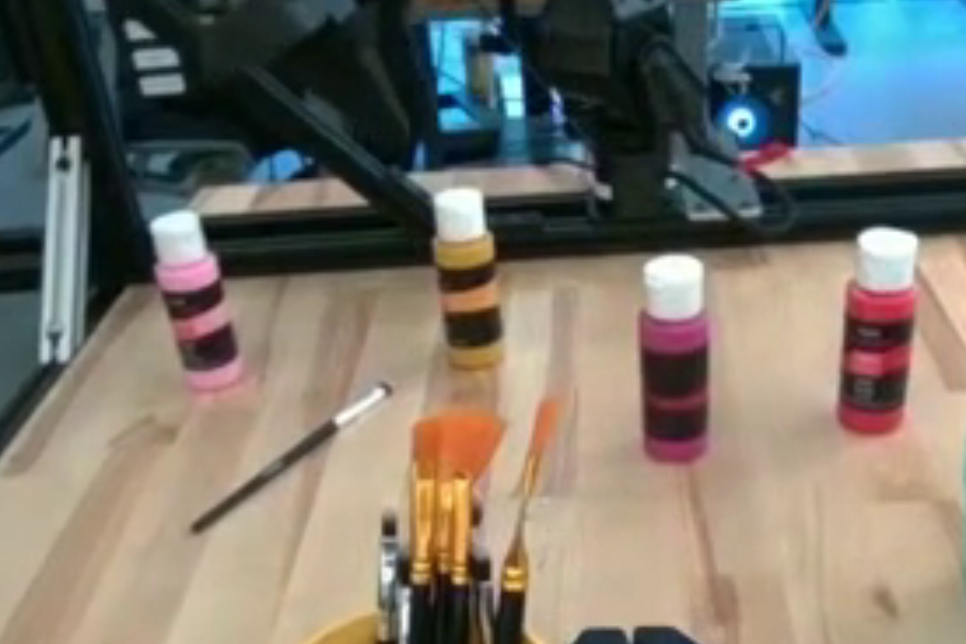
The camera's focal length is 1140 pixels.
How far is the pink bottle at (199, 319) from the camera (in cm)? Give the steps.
Physical size ≈ 10.1 cm
Opposite edges: (172, 211), (216, 387)
Size in the image = √((216 − 172)² + (387 − 211)²) = 181 px
Depth = focal length × physical size ÷ size in the image = 1140 × 10.1 ÷ 181 = 63.6 cm
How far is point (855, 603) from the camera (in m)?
0.471
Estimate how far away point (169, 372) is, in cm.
68.3
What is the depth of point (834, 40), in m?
3.865
